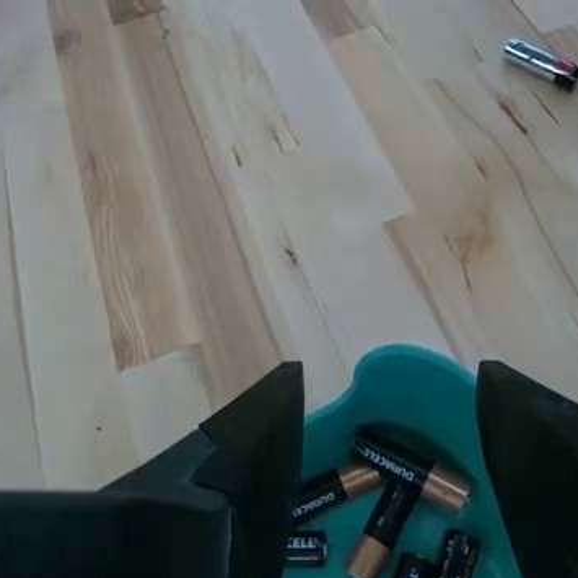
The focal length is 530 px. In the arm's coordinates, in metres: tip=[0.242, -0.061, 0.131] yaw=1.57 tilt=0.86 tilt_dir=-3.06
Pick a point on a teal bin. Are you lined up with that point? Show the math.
Teal bin: pixel (402, 373)
Going straight down, the gripper lands at: (388, 482)
Gap right in the picture ~ 0.007 m
Gap up in the picture ~ 0.028 m
Picture right, in the arm's axes = (cos(yaw), sin(yaw)) = (cos(1.57), sin(1.57)) = (0.001, 1.000)
Picture up, in the arm's axes = (-sin(yaw), cos(yaw)) = (-1.000, 0.001)
Move = gap right * picture right + gap up * picture up = 0.007 * (0.001, 1.000) + 0.028 * (-1.000, 0.001) = (-0.028, 0.007) m
Target = tip + move = (0.242, -0.061) + (-0.028, 0.007) = (0.214, -0.054) m
Distance to move = sqrt((-0.028)**2 + 0.007**2) = 0.029 m
Lined up (within 0.02 m)? 0.029 >= 0.02, so no
